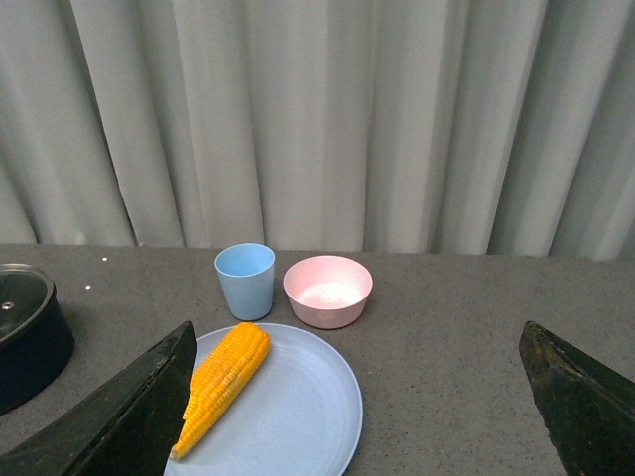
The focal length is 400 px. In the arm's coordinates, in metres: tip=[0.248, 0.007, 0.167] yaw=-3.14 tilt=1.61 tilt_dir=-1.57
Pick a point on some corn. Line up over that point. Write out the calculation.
Corn: at (222, 382)
Spot straight below the gripper: below the image
Gap right in the image ≈ -0.109 m
Gap up in the image ≈ 0.197 m
Image right, in the arm's axes = (cos(yaw), sin(yaw)) = (cos(-3.14), sin(-3.14)) = (-1.000, -0.002)
Image up, in the arm's axes = (-sin(yaw), cos(yaw)) = (0.002, -1.000)
Move = gap right · image right + gap up · image up = -0.109 · (-1.000, -0.002) + 0.197 · (0.002, -1.000) = (0.109, -0.197) m
Goal = tip + move = (0.248, 0.007) + (0.109, -0.197) = (0.357, -0.190) m
Length of the move = √(0.109² + (-0.197)²) = 0.225 m
Lined up already (within 0.02 m)? 0.225 ≥ 0.02, so no
